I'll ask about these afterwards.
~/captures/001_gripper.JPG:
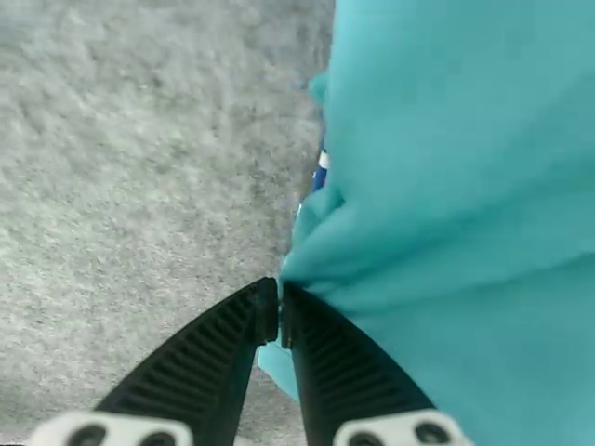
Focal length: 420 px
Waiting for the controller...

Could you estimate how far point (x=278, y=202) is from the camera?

around 0.153 meters

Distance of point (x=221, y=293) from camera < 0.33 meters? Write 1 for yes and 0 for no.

1

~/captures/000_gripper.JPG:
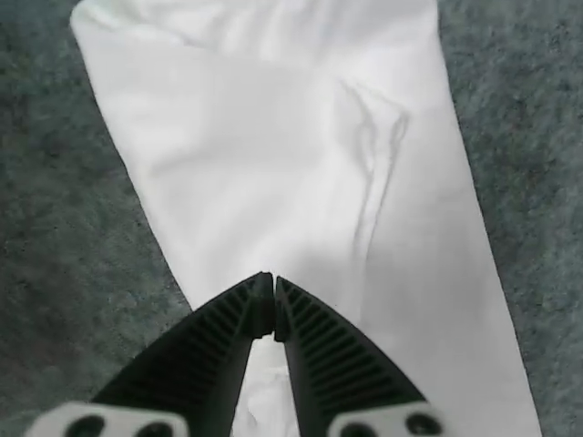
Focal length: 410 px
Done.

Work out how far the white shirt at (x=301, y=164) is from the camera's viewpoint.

around 0.159 meters

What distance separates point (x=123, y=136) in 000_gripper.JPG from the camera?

around 0.151 meters

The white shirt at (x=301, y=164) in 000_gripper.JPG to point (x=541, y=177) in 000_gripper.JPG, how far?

around 0.100 meters

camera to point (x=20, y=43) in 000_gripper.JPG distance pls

around 0.139 meters

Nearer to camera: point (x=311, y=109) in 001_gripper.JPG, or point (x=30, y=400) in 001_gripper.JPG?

point (x=311, y=109) in 001_gripper.JPG

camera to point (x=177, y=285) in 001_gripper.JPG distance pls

around 0.185 meters

